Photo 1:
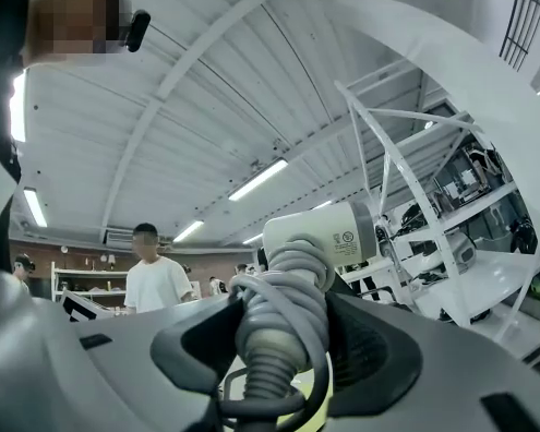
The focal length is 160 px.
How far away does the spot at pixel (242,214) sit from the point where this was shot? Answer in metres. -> 4.52
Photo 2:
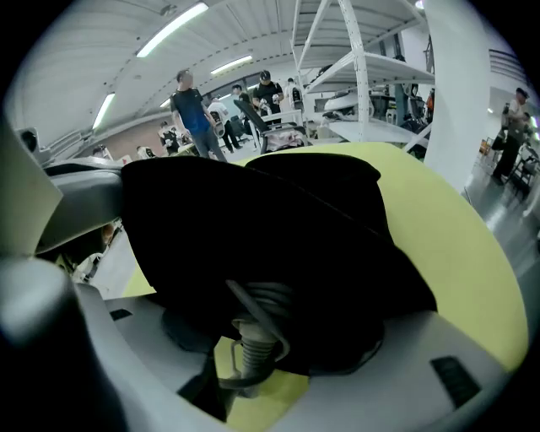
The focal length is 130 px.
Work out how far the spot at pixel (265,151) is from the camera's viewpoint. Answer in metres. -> 1.06
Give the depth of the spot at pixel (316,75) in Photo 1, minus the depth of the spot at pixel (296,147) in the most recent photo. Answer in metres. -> 0.36
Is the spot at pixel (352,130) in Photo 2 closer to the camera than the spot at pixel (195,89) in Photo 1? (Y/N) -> Y
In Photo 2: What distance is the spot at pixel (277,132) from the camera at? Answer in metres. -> 0.89
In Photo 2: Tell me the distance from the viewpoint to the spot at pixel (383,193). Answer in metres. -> 0.17
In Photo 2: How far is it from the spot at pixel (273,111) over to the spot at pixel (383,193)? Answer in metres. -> 2.60
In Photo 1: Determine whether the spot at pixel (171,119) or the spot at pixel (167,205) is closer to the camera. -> spot at pixel (171,119)
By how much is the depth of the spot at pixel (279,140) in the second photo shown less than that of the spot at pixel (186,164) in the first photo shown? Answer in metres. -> 1.26
